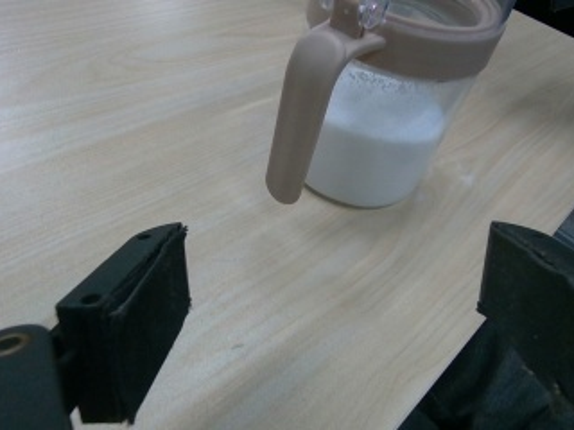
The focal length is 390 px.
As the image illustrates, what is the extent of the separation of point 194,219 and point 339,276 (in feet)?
0.236

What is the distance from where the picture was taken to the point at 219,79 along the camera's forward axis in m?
0.260

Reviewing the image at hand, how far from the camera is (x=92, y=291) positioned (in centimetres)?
6.9

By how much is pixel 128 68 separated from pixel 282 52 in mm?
112

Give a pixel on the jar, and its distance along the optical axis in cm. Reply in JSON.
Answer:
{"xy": [386, 108], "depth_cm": 15.7}

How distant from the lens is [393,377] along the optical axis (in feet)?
0.482

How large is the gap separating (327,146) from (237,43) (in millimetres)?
161

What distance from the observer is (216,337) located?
0.487 ft

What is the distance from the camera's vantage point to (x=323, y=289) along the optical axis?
0.168 metres

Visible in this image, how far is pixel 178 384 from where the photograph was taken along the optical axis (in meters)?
0.136

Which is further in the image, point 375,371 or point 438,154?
point 438,154

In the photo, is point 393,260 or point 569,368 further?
point 393,260

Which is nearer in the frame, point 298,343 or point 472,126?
point 298,343

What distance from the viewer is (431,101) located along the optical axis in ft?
0.508

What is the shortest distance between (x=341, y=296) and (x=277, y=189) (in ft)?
0.177

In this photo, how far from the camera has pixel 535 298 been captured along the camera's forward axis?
0.074 m

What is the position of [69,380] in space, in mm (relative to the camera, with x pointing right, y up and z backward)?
(-35, -27, -63)

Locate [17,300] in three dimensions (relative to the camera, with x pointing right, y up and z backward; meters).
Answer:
(-0.099, -0.032, -0.148)
